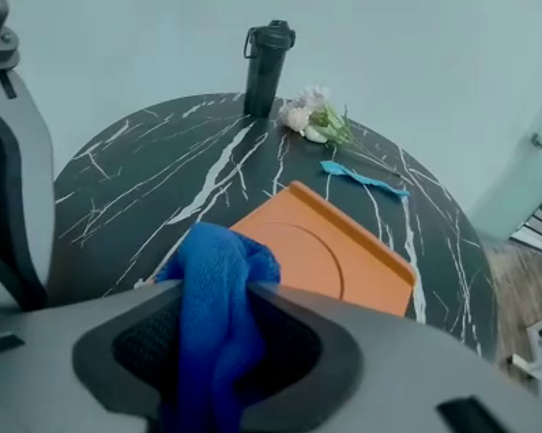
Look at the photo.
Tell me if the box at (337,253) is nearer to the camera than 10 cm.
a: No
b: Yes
a: No
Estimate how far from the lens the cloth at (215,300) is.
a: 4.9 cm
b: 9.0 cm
b: 9.0 cm
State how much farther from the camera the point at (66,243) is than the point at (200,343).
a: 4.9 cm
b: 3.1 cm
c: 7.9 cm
c: 7.9 cm
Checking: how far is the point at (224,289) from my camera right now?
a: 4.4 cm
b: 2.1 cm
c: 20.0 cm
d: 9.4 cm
d: 9.4 cm
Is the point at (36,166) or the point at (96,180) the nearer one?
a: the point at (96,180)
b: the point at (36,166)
b: the point at (36,166)
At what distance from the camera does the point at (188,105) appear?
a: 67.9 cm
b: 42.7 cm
b: 42.7 cm
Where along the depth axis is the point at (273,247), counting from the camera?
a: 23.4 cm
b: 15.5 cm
b: 15.5 cm
